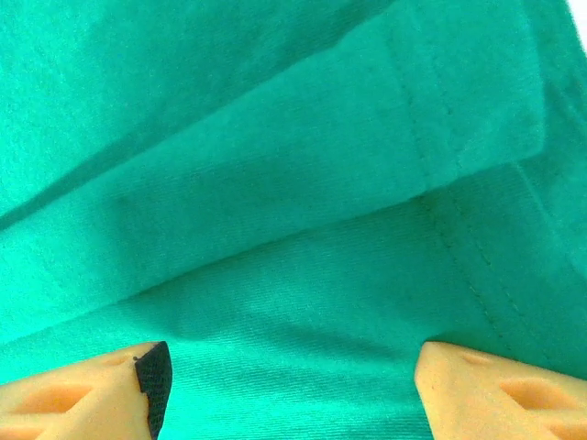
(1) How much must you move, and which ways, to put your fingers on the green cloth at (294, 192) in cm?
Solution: 0.0cm to the left; 4.2cm up; 1.2cm forward
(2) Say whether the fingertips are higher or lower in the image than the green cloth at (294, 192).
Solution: lower
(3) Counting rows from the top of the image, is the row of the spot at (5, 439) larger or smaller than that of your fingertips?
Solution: larger
